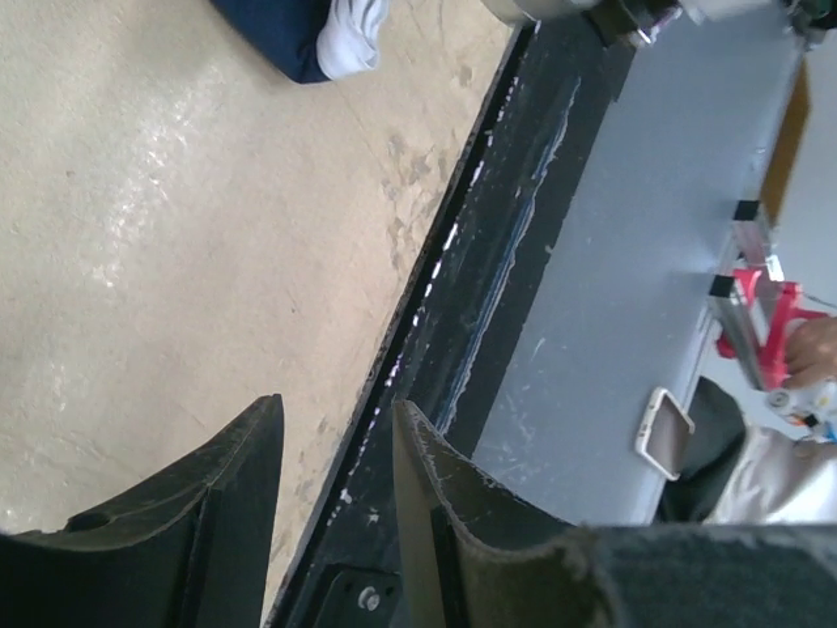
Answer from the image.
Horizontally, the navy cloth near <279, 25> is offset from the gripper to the left.
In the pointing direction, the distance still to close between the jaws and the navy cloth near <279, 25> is one hundred sixty millimetres.
